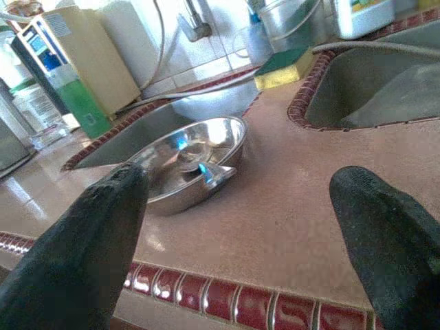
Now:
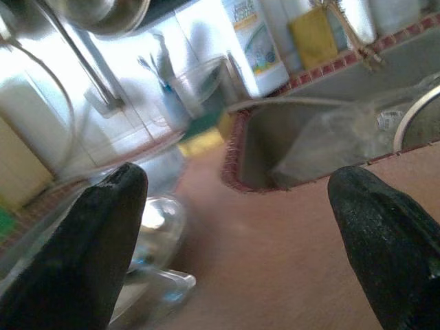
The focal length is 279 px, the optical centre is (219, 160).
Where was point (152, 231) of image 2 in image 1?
[215, 145]
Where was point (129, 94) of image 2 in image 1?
[217, 20]
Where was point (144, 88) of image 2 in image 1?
[232, 15]
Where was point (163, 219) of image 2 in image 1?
[226, 137]
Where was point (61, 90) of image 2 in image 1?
[156, 9]
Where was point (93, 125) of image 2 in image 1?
[180, 50]
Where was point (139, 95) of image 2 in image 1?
[226, 22]
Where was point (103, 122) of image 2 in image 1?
[189, 48]
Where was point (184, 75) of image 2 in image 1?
[273, 4]
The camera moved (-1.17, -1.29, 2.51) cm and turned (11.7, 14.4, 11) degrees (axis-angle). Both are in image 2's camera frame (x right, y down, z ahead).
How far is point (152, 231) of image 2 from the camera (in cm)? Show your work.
Same point in image 1: (215, 145)
Lens distortion: small
With the camera's turn undone = (215, 145) rotated by (-11.7, -14.4, -11) degrees = (146, 211)
Shift in y = 211 - 231 = -20 px
Pixels from centre = 211 - 160 = 51 px
Depth = (focal length * move down - pixels from centre * move ahead) / shift = (279 * (-1.29) - 51 * 2.51) / (-20) = (-359.91 - 128.01) / (-20) = -487.92 / (-20) = 24.4 cm
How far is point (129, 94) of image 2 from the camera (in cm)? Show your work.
Same point in image 1: (217, 20)
Lens distortion: small
With the camera's turn undone = (217, 20) rotated by (-11.7, -14.4, -11) degrees = (127, 90)
Shift in y = 90 - 94 = -4 px, too small to triangulate
Depth by eye: about 63.1 cm
